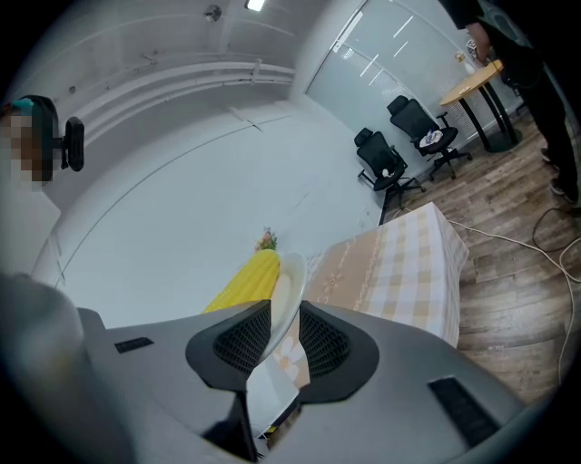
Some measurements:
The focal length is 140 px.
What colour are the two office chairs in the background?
The two office chairs are black.
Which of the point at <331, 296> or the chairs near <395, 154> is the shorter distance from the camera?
The point at <331, 296>.
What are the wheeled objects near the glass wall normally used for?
They are normally used for sitting on.
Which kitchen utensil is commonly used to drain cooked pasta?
A colander.
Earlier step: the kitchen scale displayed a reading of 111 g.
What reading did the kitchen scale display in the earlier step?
The kitchen scale displayed a reading of 111 g.
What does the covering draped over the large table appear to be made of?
The covering appears to be made of fabric.
